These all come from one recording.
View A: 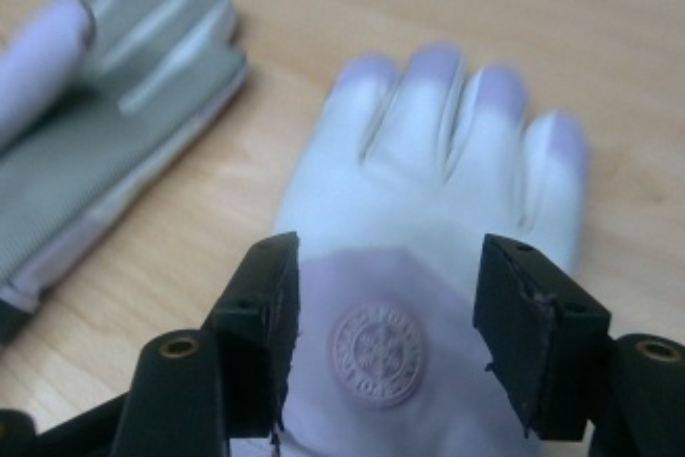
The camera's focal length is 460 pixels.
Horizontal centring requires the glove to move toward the right.
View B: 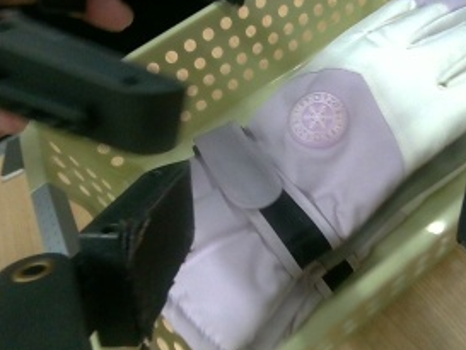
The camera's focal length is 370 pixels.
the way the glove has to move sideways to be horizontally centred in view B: left.
